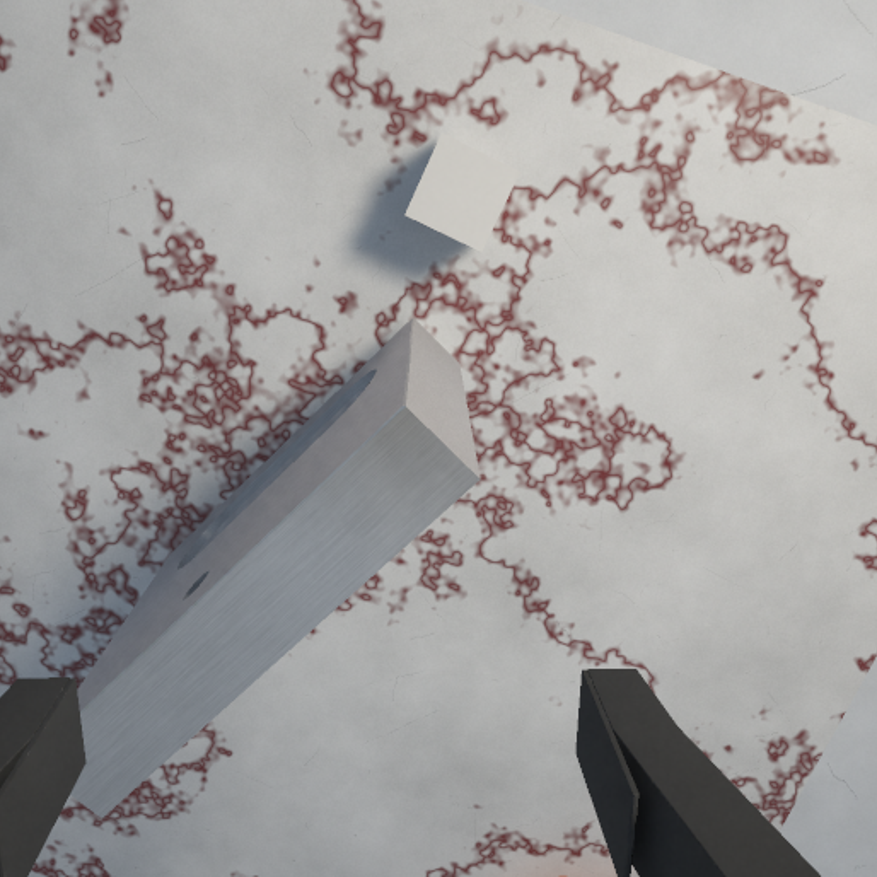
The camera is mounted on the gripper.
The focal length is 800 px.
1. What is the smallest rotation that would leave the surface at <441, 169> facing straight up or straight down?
~0°
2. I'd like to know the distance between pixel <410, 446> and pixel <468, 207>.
~0.108 metres
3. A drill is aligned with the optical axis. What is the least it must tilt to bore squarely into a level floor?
~18°
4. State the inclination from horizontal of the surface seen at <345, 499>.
~0°
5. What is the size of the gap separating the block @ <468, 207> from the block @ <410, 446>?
~0.034 metres
